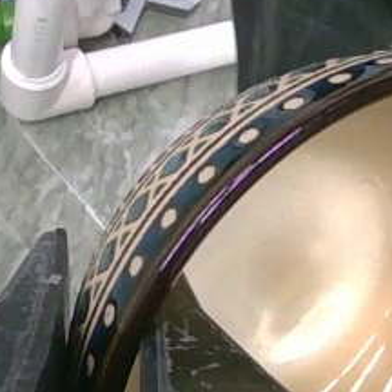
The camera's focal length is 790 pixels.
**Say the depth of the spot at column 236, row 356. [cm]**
around 9.0 centimeters

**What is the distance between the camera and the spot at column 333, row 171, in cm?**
around 15.7 centimeters

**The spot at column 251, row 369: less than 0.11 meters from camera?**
yes

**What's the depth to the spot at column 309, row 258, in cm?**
around 16.5 centimeters

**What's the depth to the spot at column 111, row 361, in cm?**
around 8.8 centimeters

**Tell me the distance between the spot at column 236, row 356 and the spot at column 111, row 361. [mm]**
around 14 millimeters

